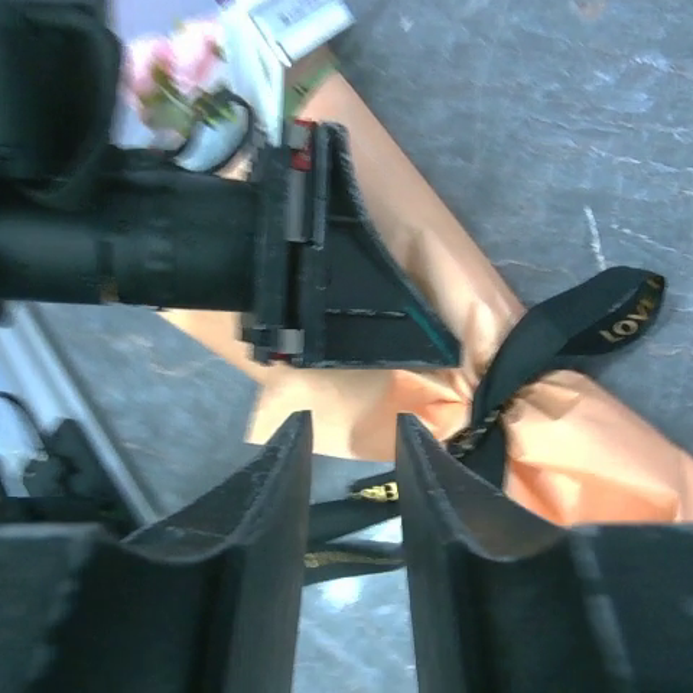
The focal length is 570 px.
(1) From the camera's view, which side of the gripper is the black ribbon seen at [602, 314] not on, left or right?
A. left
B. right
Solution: A
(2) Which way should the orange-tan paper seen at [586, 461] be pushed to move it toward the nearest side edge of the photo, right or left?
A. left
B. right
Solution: B
